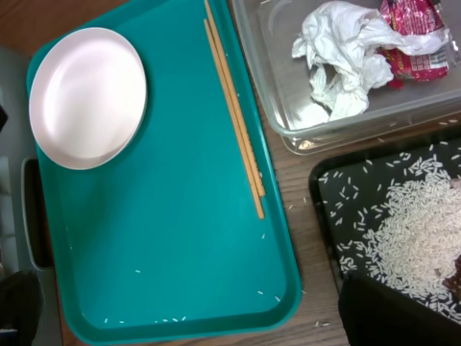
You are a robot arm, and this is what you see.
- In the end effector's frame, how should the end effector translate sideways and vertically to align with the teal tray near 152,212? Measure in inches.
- In gripper coordinates, pointing the fingers straight at the teal tray near 152,212 calls for a shift of 1.9 in to the left and 5.3 in down.
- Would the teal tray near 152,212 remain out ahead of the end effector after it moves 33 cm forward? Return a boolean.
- false
